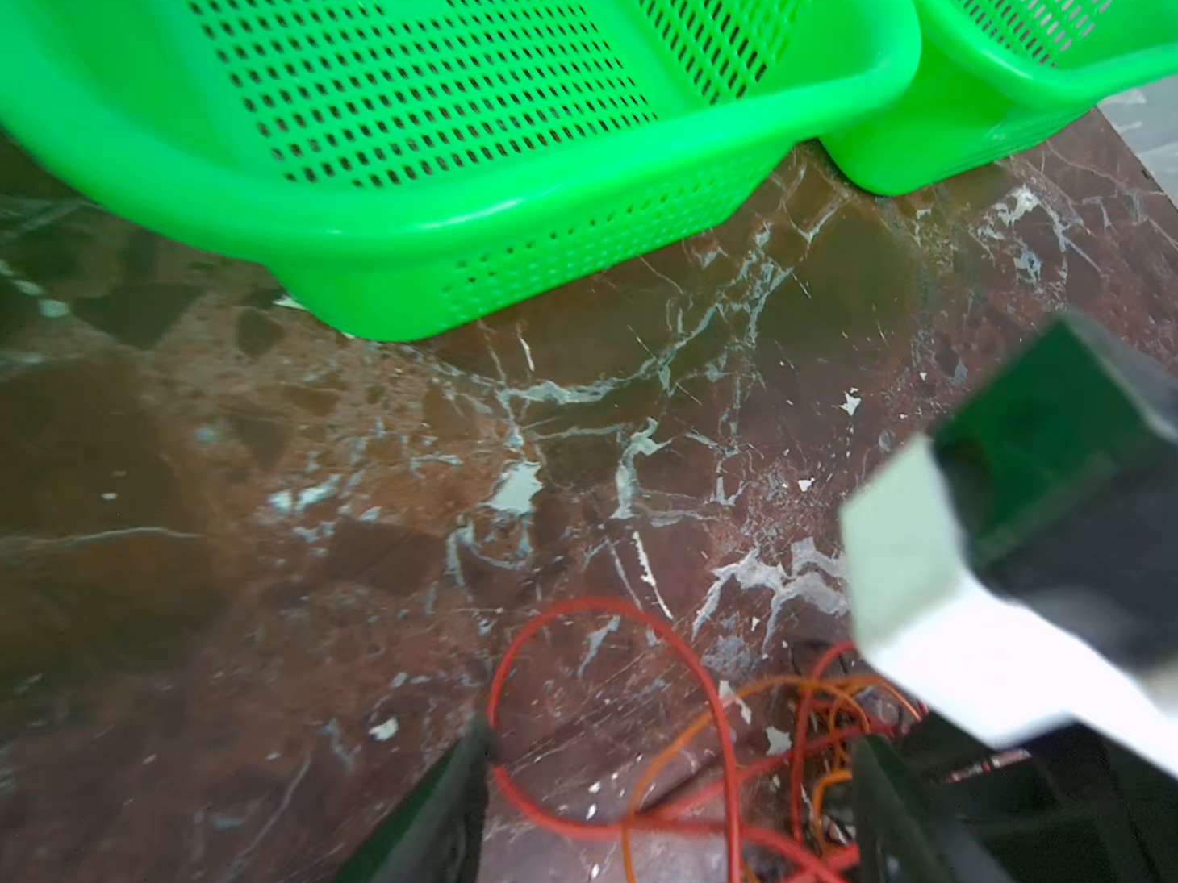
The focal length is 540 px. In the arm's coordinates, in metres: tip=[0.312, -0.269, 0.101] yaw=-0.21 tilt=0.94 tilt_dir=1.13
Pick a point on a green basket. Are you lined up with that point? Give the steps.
Green basket: pixel (437, 143)
Going straight down, the gripper lands at: (579, 753)
Offset right in the image ≈ -0.075 m
Offset up in the image ≈ 0.211 m
Image right, in the arm's axes = (cos(yaw), sin(yaw)) = (cos(-0.21), sin(-0.21)) = (0.978, -0.208)
Image up, in the arm's axes = (-sin(yaw), cos(yaw)) = (0.208, 0.978)
Move = offset right * image right + offset up * image up = -0.075 * (0.978, -0.208) + 0.211 * (0.208, 0.978) = (-0.029, 0.222) m
Target = tip + move = (0.312, -0.269) + (-0.029, 0.222) = (0.283, -0.047) m
Length of the move = sqrt((-0.029)^2 + 0.222^2) = 0.224 m
Lined up (within 0.02 m)? 0.224 >= 0.02, so no
